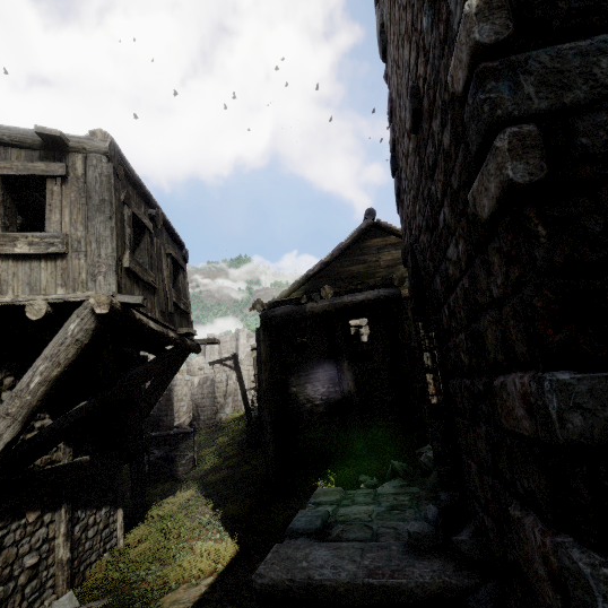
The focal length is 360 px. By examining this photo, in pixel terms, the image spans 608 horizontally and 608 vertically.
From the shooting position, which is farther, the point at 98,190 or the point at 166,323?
the point at 166,323

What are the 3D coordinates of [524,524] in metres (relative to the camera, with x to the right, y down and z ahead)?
(1.30, 1.30, 2.06)

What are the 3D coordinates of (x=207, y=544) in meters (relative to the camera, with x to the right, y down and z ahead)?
(-1.98, 4.94, 7.10)

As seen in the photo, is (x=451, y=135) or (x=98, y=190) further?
(x=98, y=190)

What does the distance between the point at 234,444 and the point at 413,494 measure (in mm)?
14614

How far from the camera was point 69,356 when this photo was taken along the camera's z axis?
517cm

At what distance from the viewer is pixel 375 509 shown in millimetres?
5508

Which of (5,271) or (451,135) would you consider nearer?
(451,135)

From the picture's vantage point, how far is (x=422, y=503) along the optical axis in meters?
5.61

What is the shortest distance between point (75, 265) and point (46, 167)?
167 centimetres

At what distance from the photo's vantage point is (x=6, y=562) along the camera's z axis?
17.6 feet

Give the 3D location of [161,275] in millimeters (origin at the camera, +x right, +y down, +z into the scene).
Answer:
(-3166, -613, 8014)

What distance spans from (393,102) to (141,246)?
216 inches

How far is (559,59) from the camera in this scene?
1.96 metres

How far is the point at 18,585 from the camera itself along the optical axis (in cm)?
551

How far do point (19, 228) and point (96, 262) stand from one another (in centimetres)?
417

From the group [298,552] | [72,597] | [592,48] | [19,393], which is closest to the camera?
[592,48]

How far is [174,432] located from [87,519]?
9556 mm

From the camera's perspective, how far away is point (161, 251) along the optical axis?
8.38 m

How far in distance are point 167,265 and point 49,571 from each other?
6.45m

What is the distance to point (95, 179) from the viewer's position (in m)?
5.85

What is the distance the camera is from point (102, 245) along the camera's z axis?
5588 millimetres

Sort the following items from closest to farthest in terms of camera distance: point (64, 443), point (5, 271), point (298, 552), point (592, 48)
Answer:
point (592, 48) < point (298, 552) < point (5, 271) < point (64, 443)
